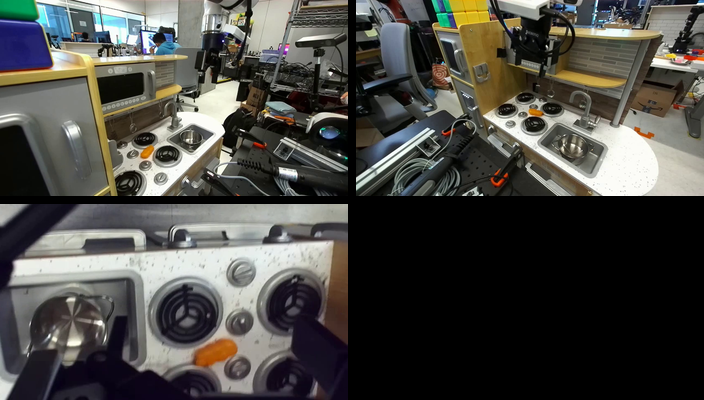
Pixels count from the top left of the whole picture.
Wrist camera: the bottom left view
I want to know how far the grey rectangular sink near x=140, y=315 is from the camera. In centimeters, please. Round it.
53 cm
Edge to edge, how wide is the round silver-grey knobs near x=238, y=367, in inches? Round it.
2 in
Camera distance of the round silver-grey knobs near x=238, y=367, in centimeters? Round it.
58 cm
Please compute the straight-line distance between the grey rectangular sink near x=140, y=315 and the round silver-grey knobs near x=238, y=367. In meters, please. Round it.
0.22 m
